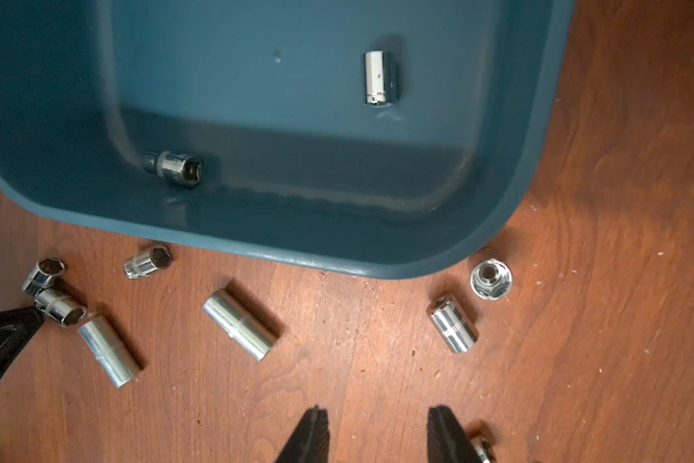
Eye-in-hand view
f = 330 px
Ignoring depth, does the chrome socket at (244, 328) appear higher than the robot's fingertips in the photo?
yes

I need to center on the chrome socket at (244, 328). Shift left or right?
left

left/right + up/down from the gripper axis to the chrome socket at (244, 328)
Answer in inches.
left by 3; down by 2

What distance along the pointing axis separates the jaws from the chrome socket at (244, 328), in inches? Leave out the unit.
4

